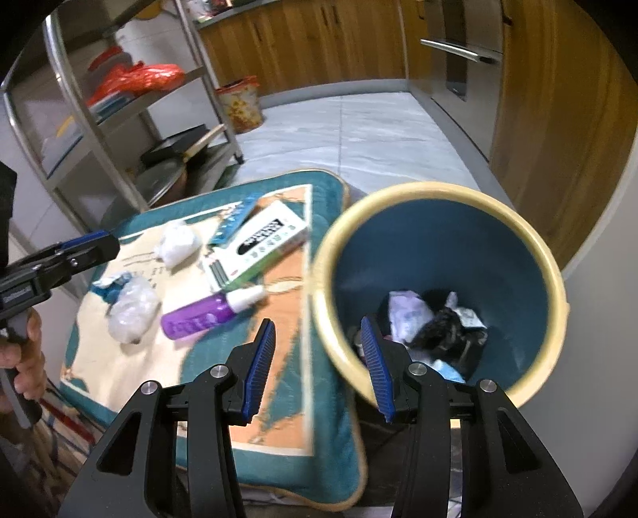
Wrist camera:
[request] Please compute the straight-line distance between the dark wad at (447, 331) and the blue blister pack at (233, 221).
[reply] around 31.1 centimetres
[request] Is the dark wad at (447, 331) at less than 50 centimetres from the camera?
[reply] yes
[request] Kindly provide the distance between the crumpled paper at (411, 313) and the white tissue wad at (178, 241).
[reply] around 36.3 centimetres
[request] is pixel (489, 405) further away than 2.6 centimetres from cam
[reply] yes
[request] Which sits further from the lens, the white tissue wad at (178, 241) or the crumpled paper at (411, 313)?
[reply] the crumpled paper
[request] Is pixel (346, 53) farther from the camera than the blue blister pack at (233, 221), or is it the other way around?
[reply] pixel (346, 53)
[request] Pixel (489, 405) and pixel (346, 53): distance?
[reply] around 162.7 centimetres
